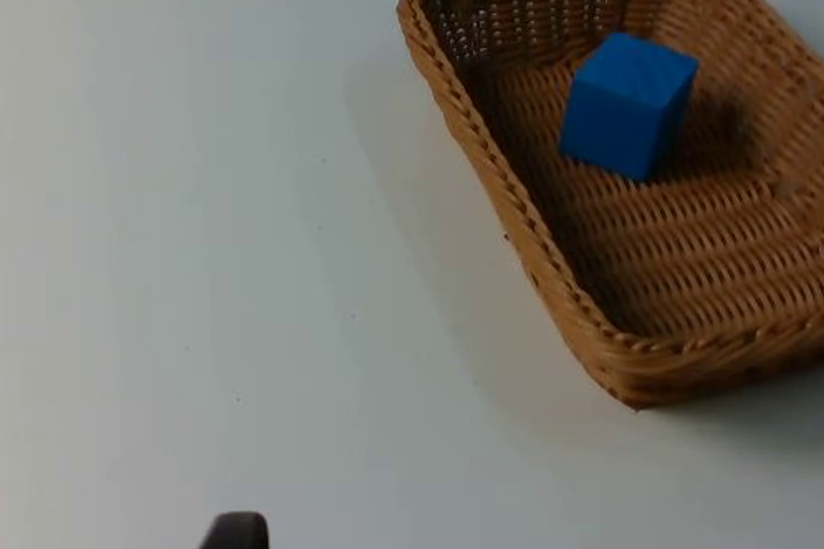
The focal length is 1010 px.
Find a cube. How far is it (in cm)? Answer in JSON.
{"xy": [629, 96], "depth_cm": 52.9}
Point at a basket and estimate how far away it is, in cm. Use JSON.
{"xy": [687, 283], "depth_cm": 51.4}
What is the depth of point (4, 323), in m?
0.520
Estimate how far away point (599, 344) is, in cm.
42.7
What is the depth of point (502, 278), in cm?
52.8
